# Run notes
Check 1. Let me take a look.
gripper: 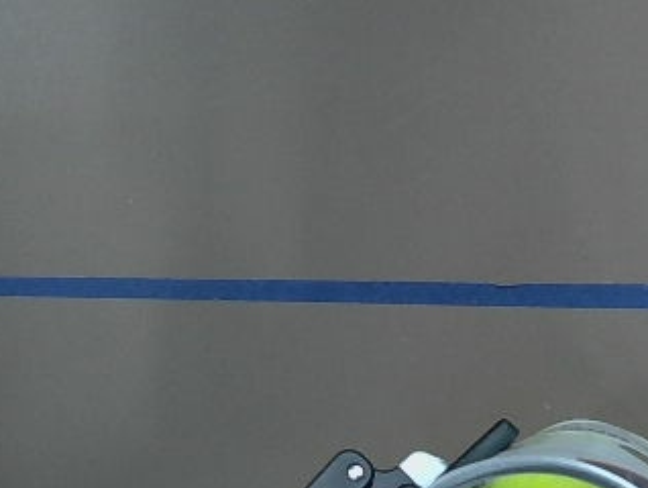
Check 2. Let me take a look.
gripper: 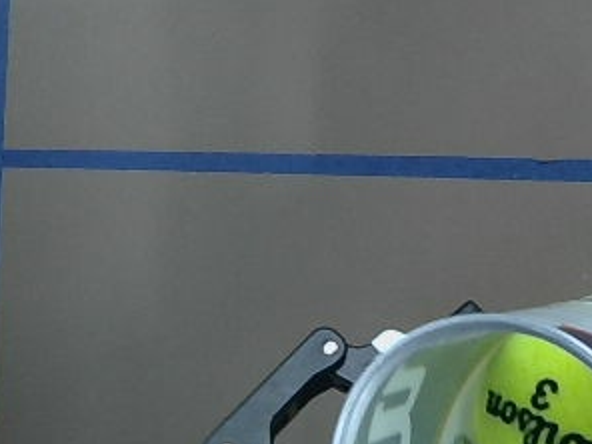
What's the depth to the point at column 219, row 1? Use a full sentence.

The depth of the point at column 219, row 1 is 48.0 centimetres.

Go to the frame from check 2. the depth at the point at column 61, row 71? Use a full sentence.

From the lens, the point at column 61, row 71 is about 52.3 centimetres away.

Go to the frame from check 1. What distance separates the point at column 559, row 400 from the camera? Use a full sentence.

The distance between the camera and the point at column 559, row 400 comes out to 38.5 centimetres.

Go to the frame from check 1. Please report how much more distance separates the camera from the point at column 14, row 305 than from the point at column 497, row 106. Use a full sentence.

From the camera, the point at column 14, row 305 is more distant than the point at column 497, row 106 by 8.3 centimetres.

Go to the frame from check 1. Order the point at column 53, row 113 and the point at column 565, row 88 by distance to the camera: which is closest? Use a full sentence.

Of the point at column 53, row 113 and the point at column 565, row 88, the lower depth value goes to the point at column 565, row 88.

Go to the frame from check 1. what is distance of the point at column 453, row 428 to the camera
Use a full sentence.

The image puts the point at column 453, row 428 at a depth of 40.1 centimetres.

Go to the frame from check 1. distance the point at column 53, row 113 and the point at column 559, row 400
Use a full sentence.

Measured point to point, the point at column 53, row 113 and the point at column 559, row 400 are 28.9 centimetres apart.

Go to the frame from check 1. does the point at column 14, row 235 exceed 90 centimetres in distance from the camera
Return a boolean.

false

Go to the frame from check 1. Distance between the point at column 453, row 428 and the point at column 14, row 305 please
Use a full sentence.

The actual distance between the point at column 453, row 428 and the point at column 14, row 305 is close to 23.7 centimetres.

